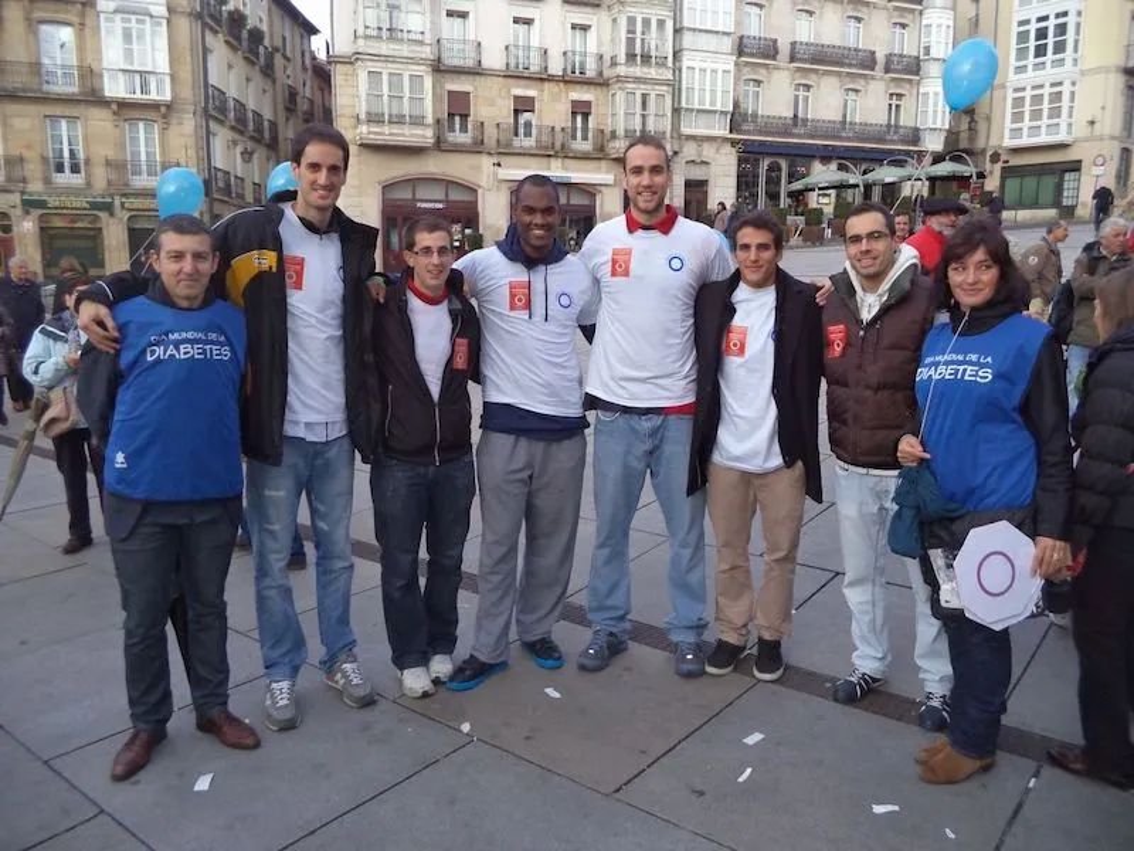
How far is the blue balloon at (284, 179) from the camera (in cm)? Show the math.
Edge pixels: (285, 161), (285, 202)
True span ≈ 35.6 cm
Apparent span = 202 − 161 = 41 px
Focal length ≈ 860 px
Distance from the camera = focal length × true span / apparent span = 860 × 35.6 / 41 = 746.7 cm
